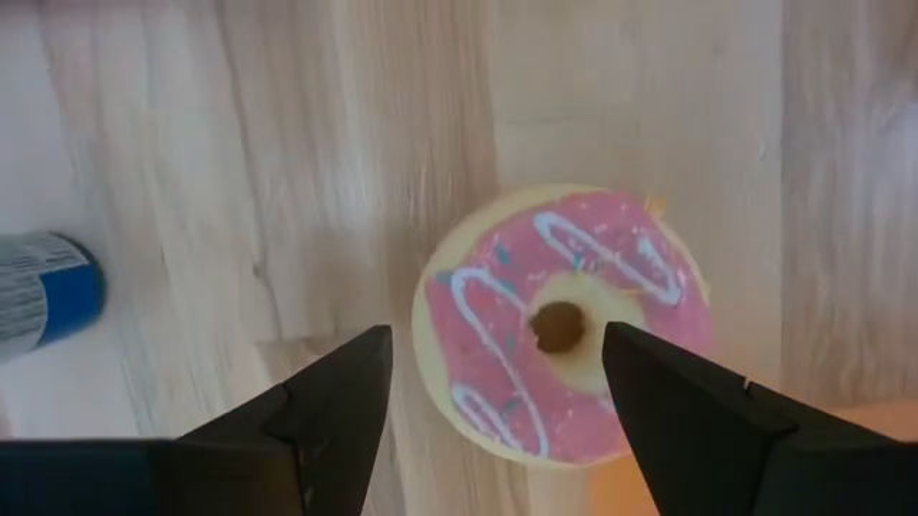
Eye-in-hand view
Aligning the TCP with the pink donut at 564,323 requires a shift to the right.
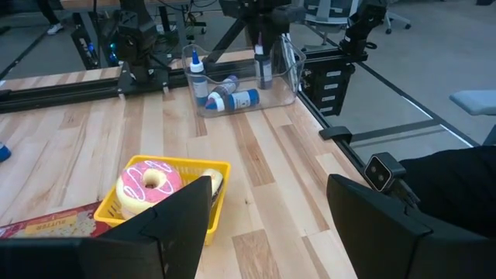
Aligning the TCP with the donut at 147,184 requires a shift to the left.
